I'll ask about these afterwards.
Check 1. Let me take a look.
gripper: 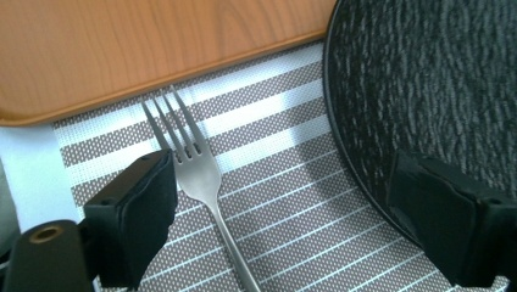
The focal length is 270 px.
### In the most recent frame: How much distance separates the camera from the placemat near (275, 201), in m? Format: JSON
{"value_m": 0.153}

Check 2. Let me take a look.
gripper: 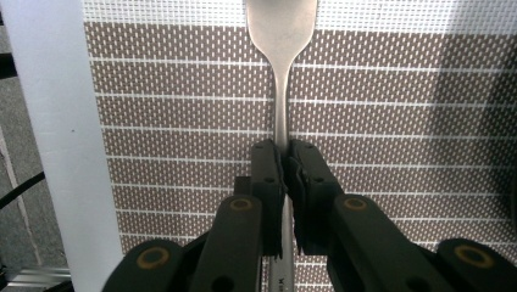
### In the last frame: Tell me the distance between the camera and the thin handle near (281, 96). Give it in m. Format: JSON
{"value_m": 0.097}

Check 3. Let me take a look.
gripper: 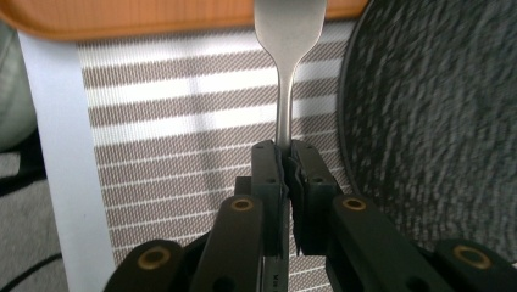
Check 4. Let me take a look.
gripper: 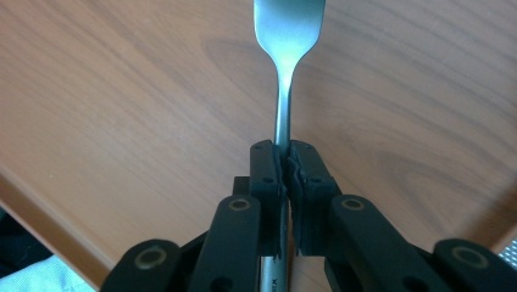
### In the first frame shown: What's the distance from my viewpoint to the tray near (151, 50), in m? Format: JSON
{"value_m": 0.158}

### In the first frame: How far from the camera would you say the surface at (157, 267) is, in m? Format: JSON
{"value_m": 0.141}

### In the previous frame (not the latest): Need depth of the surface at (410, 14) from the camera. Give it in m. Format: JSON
{"value_m": 0.154}

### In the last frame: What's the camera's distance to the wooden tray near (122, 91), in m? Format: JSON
{"value_m": 0.147}

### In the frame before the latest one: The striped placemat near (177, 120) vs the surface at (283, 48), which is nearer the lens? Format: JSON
{"value": "surface at (283, 48)"}

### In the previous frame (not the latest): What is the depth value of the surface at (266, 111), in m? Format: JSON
{"value_m": 0.168}

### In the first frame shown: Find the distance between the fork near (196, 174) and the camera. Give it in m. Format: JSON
{"value_m": 0.149}

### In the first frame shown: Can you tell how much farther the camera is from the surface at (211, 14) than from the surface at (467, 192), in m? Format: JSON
{"value_m": 0.101}

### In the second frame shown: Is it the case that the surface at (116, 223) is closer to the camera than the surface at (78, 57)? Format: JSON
{"value": false}

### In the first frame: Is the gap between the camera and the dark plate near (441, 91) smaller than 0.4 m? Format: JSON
{"value": true}

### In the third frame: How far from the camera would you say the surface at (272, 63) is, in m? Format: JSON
{"value_m": 0.167}

